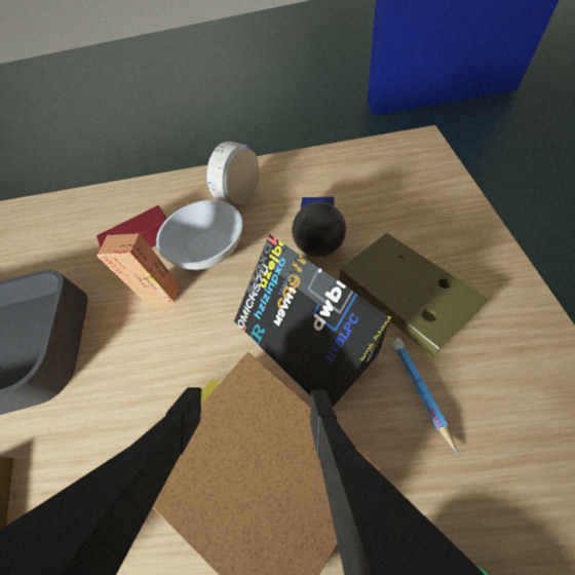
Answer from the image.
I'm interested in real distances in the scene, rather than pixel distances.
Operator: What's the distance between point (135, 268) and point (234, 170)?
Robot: Approximately 188 millimeters
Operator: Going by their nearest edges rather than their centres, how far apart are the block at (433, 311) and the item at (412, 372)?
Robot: Approximately 11 millimeters
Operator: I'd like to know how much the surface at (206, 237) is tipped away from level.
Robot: Approximately 1 degree
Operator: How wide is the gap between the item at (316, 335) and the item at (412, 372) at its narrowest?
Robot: Approximately 16 millimeters
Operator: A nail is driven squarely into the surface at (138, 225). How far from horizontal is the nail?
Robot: Approximately 90 degrees
